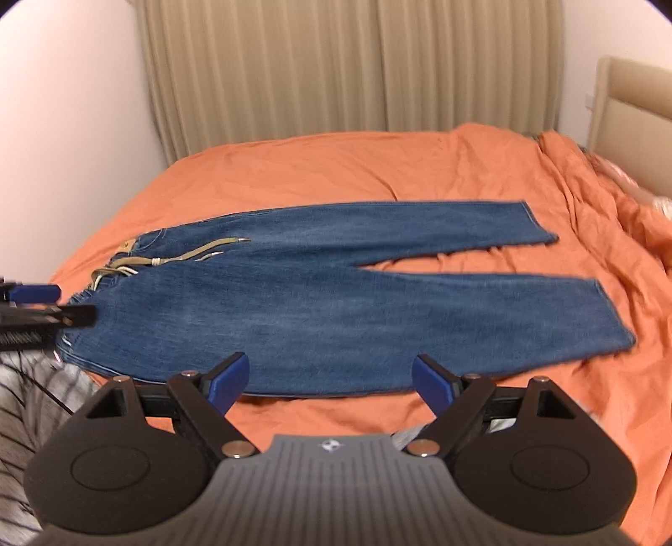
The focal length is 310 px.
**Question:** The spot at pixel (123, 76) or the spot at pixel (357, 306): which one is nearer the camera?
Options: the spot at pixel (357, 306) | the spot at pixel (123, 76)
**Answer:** the spot at pixel (357, 306)

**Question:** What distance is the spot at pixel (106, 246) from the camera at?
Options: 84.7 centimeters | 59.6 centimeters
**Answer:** 59.6 centimeters

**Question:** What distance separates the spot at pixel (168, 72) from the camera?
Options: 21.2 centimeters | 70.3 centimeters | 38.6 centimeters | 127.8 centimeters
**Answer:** 127.8 centimeters

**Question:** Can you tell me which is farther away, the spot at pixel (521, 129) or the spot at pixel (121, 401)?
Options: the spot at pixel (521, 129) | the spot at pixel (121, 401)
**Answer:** the spot at pixel (521, 129)

